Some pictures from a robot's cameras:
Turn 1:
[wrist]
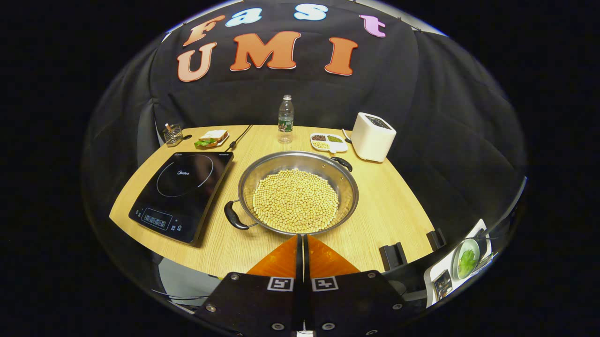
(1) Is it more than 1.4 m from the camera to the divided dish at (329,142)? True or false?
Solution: False.
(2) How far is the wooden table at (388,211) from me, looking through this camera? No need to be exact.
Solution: About 0.35 m.
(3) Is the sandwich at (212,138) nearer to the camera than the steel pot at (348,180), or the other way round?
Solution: The steel pot.
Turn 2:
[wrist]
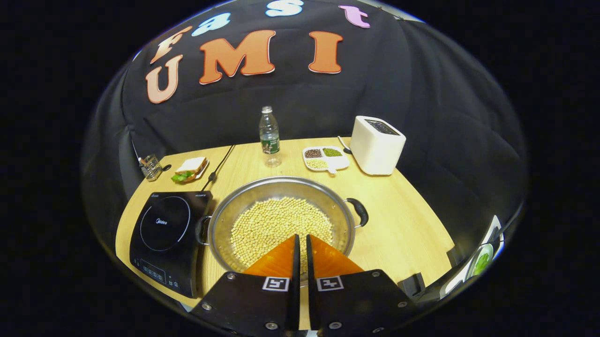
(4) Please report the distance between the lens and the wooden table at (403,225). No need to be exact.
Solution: About 0.29 m.
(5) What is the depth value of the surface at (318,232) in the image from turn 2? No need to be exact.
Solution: About 0.28 m.
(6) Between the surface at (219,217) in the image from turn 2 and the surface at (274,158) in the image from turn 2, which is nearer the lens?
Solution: The surface at (219,217) in the image from turn 2.
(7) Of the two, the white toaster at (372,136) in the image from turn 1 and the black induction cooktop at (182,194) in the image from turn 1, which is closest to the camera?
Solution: The black induction cooktop.
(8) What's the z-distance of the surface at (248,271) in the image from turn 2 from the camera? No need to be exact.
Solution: About 0.08 m.
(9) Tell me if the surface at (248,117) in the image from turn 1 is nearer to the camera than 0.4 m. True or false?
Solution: False.
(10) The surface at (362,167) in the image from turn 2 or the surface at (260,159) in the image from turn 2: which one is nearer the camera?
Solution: The surface at (362,167) in the image from turn 2.
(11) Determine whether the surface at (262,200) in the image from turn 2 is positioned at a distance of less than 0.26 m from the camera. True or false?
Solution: False.
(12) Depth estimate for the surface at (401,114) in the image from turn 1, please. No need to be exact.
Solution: About 0.71 m.
